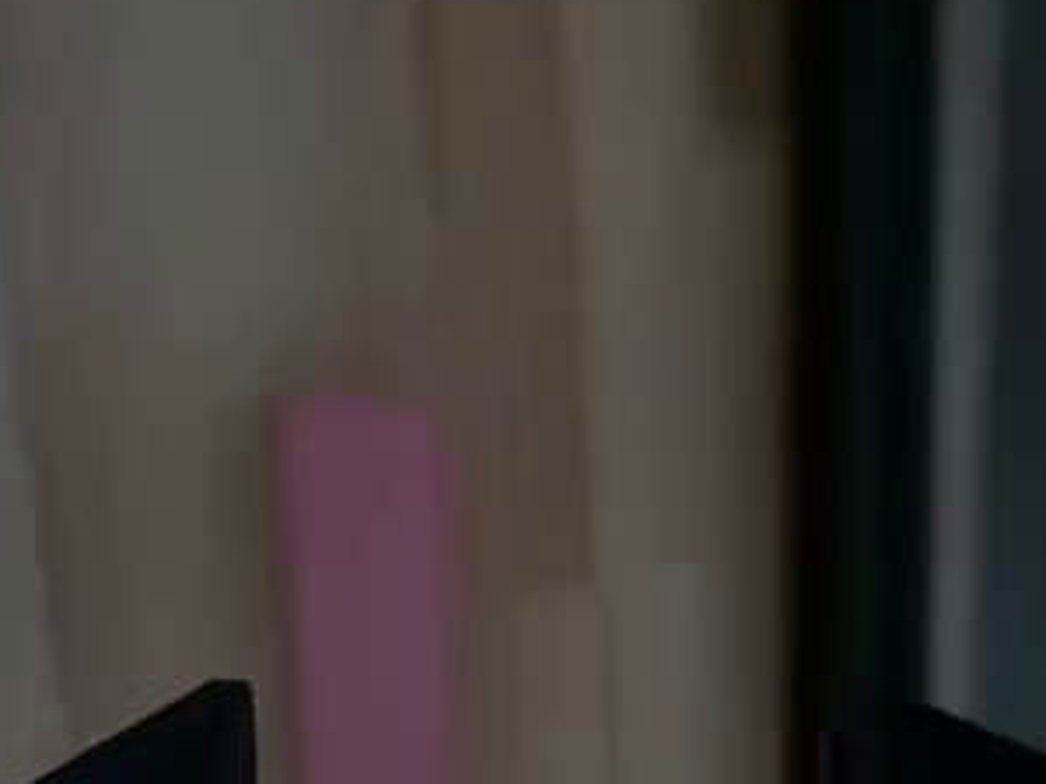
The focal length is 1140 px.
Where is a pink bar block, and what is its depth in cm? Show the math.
Location: (365, 614)
Edges: (284, 628), (448, 623)
Apparent size = √((448 - 284)² + (628 - 623)²) = 164 px
True size ≈ 2.5 cm
Distance = focal length · true size / apparent size = 1140 · 2.5 / 164 = 17.4 cm
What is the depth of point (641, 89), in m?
0.182
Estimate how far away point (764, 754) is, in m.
0.209
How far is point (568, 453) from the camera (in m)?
0.189
